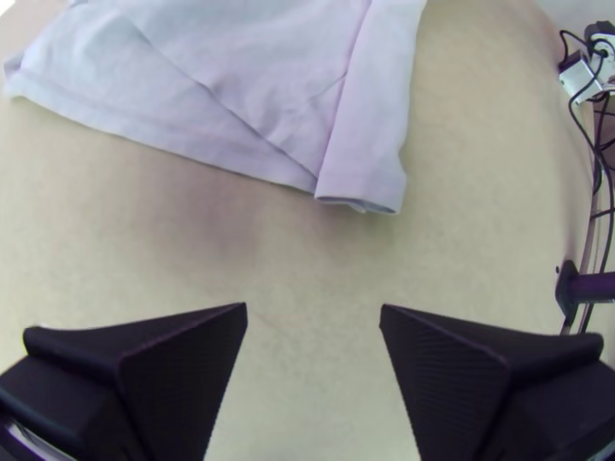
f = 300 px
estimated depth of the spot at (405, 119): 17 centimetres
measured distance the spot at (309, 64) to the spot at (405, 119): 7 centimetres
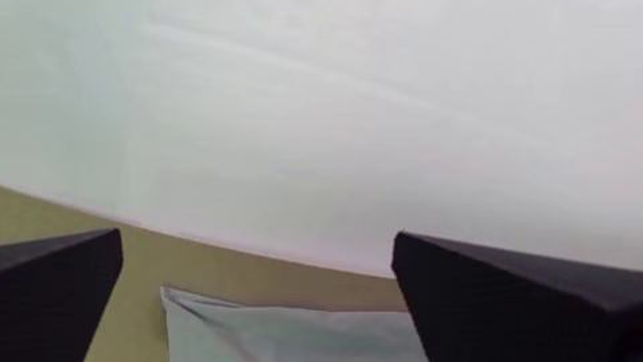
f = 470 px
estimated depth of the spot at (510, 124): 51 centimetres
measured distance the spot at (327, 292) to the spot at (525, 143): 30 centimetres
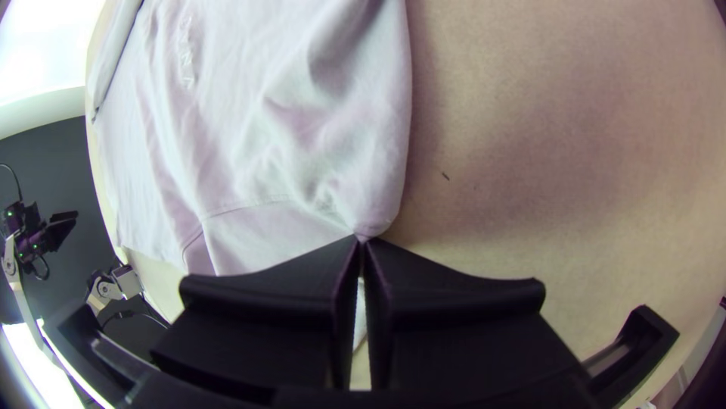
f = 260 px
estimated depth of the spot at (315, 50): 9 centimetres
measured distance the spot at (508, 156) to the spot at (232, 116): 13 centimetres
